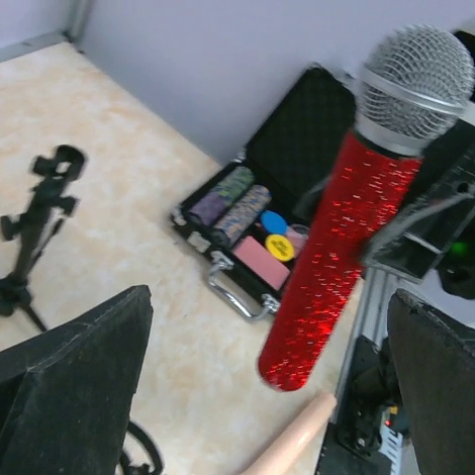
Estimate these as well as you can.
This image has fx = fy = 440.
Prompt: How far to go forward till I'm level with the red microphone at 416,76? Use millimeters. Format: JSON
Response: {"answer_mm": 88}

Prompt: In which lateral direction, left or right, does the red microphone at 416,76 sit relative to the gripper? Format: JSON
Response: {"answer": "right"}

